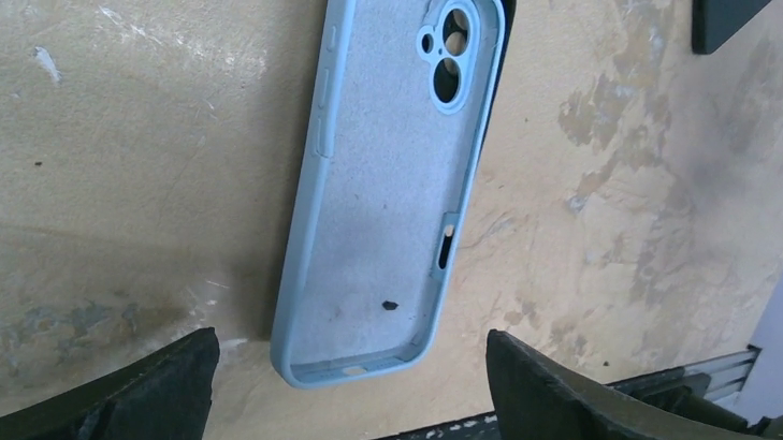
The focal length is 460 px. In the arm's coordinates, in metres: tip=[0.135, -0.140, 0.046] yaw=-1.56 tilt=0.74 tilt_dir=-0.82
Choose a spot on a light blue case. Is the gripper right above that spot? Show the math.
Light blue case: at (396, 126)
Going straight down, the gripper lands at: (316, 308)
Error right in the picture ≈ 0.035 m
Error up in the picture ≈ 0.062 m
Picture right, in the arm's axes = (cos(yaw), sin(yaw)) = (cos(-1.56), sin(-1.56)) = (0.011, -1.000)
Picture up, in the arm's axes = (-sin(yaw), cos(yaw)) = (1.000, 0.011)
Move = error right × picture right + error up × picture up = 0.035 × (0.011, -1.000) + 0.062 × (1.000, 0.011) = (0.062, -0.034) m
New position = tip + move = (0.135, -0.140) + (0.062, -0.034) = (0.197, -0.174) m
Distance to move = √(0.062² + (-0.034)²) = 0.071 m
Lined up (within 0.02 m)? 0.071 ≥ 0.02, so no
